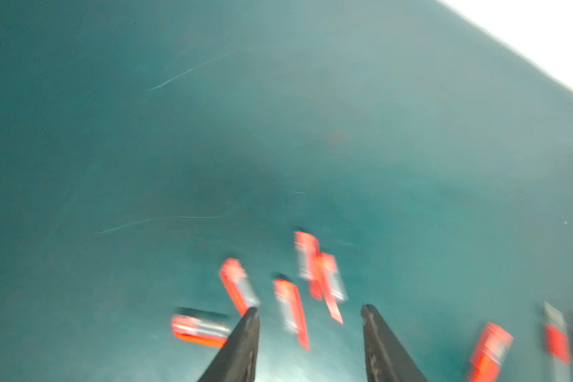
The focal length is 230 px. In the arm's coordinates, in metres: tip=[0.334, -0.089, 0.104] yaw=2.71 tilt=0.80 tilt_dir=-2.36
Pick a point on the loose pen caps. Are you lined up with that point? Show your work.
Loose pen caps: at (291, 310)
Where the gripper would land if it went straight down: (269, 291)
Gap right in the image: about 0.018 m
Gap up in the image: about -0.014 m
Image right, in the arm's axes = (cos(yaw), sin(yaw)) = (cos(2.71), sin(2.71)) = (-0.908, 0.418)
Image up, in the arm's axes = (-sin(yaw), cos(yaw)) = (-0.418, -0.908)
Move = gap right * image right + gap up * image up = 0.018 * (-0.908, 0.418) + (-0.014) * (-0.418, -0.908) = (-0.010, 0.020) m
Goal = tip + move = (0.334, -0.089) + (-0.010, 0.020) = (0.324, -0.069) m
Length of the move = sqrt((-0.010)^2 + 0.020^2) = 0.022 m
Lined up (within 0.02 m)? 0.022 >= 0.02, so no
